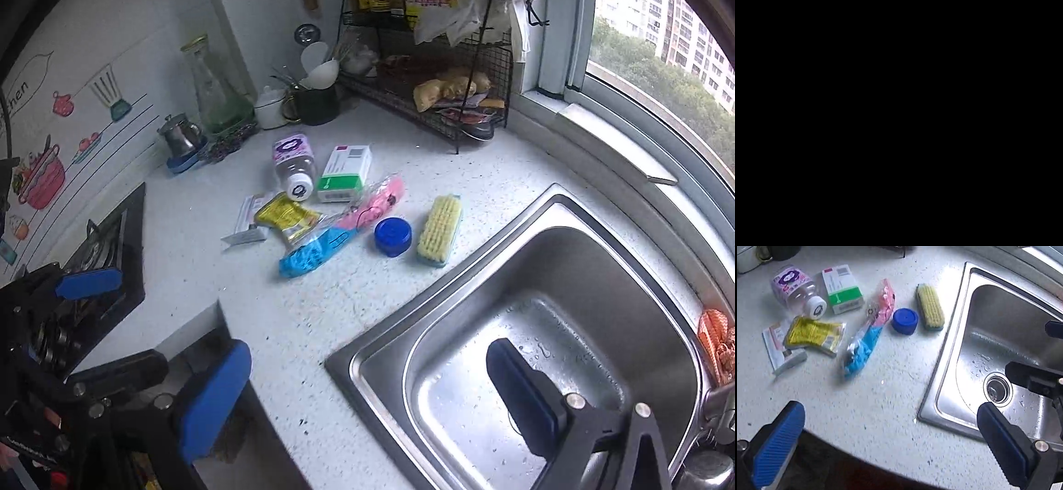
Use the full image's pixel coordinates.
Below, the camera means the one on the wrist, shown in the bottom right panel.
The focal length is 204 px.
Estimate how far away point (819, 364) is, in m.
0.303
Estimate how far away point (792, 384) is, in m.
0.281
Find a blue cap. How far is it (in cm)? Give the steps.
Location: (904, 320)
Edges: (892, 317), (917, 325)
Apparent size = √((917 - 892)² + (325 - 317)²) = 26 px
True size ≈ 4.3 cm
Distance from the camera = focal length × true size / apparent size = 204 × 4.3 / 26 = 33.7 cm
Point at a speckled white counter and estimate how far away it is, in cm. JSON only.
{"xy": [853, 401], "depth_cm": 27.7}
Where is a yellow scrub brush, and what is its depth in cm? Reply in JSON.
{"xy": [929, 307], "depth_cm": 34.3}
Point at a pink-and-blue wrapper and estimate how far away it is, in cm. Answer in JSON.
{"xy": [867, 329], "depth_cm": 30.4}
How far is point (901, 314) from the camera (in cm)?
34.0
